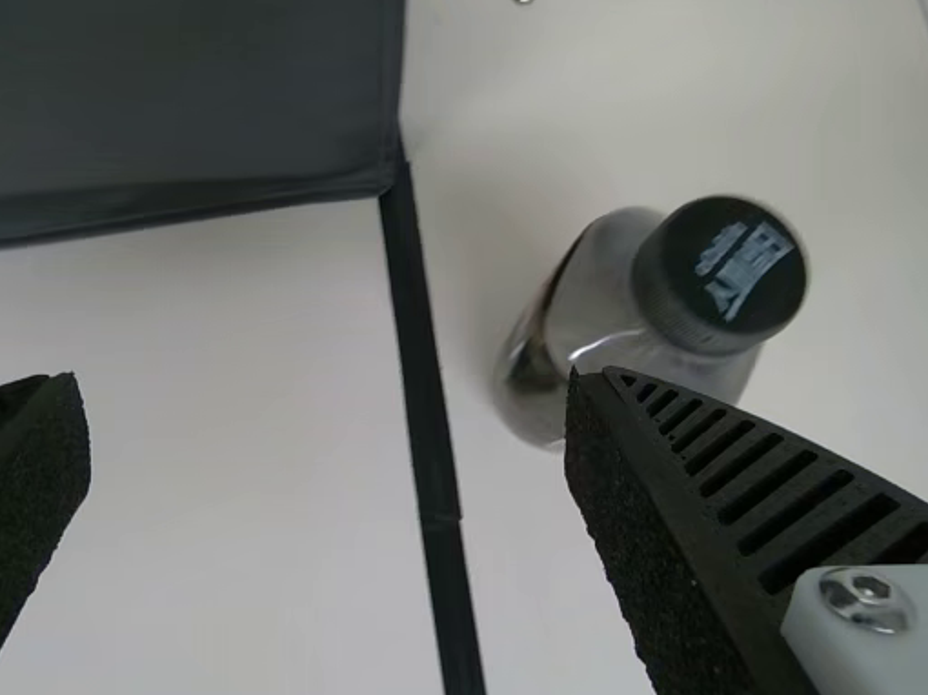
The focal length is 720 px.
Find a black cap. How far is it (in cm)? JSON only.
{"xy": [717, 273], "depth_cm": 17.7}
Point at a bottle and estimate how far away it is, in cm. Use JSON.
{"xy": [674, 299], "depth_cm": 17.8}
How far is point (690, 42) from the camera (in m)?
0.389
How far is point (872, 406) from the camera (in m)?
0.341
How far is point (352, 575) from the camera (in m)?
0.313
